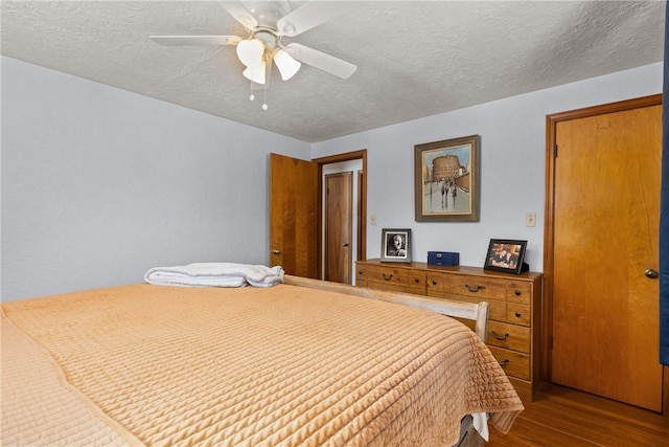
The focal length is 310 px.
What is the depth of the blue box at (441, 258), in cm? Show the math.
Endpoints: (427, 258), (459, 259)
True size ~ 28.9 cm
Size in the image = sqrt((459 - 427)**2 + (259 - 258)**2) = 32 px
Depth = focal length * true size / size in the image = 310 * 28.9 / 32 = 280.0 cm
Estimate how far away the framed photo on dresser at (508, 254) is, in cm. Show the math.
Endpoints: (486, 253), (524, 258)
True size ~ 30.2 cm
Size in the image = sqrt((524 - 486)**2 + (258 - 253)**2) = 38 px
Depth = focal length * true size / size in the image = 310 * 30.2 / 38 = 246.4 cm
